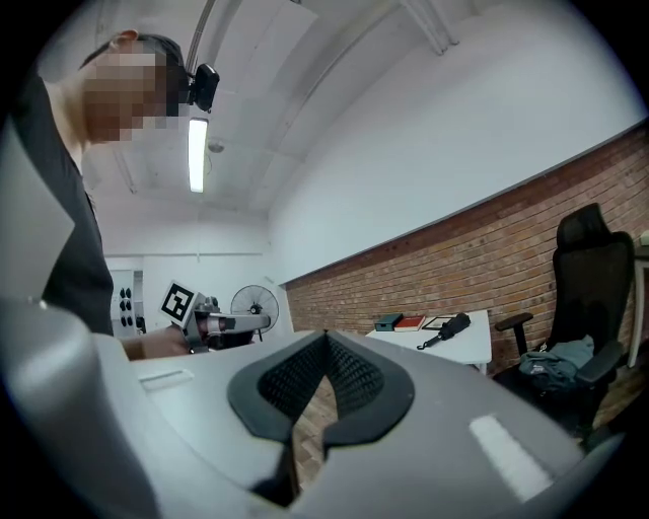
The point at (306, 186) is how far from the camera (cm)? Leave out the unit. 208.5
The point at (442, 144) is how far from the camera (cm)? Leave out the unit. 77.5
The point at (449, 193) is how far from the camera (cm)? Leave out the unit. 79.8
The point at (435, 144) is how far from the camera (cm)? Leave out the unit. 81.4
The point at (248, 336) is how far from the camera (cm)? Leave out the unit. 23.6
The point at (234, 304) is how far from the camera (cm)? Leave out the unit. 224.4
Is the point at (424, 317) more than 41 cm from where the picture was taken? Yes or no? Yes.
